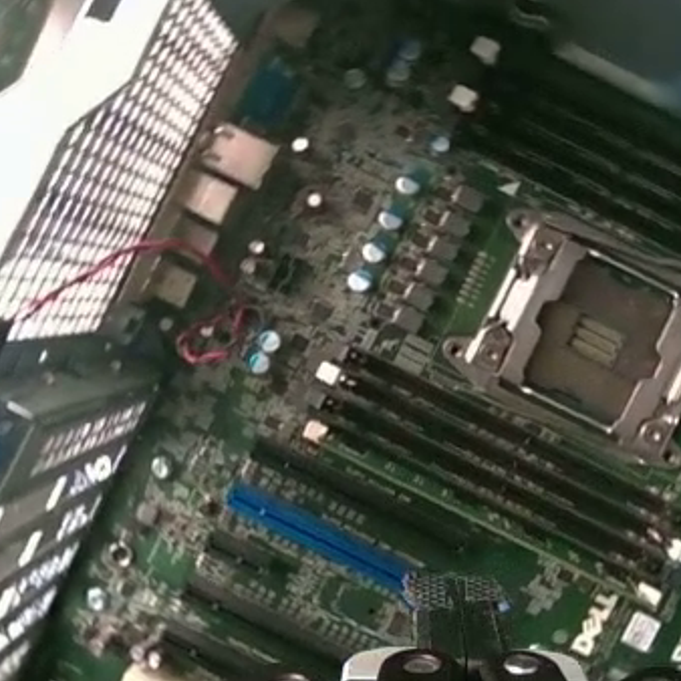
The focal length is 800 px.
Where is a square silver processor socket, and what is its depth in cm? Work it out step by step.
Location: (599, 335)
Opposite edges: (553, 425), (625, 241)
Size in pixels = sqrt((625 - 553)^2 + (425 - 241)^2) = 198 px
Physical size ≈ 7.8 cm
Depth = focal length * physical size / size in pixels = 800 * 7.8 / 198 = 31.5 cm
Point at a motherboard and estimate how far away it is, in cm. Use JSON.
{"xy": [512, 329], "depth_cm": 30.8}
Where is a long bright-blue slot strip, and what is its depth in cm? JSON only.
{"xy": [293, 524], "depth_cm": 30.6}
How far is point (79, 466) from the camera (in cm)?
26.0
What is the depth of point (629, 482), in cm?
31.3
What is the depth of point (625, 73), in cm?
30.8
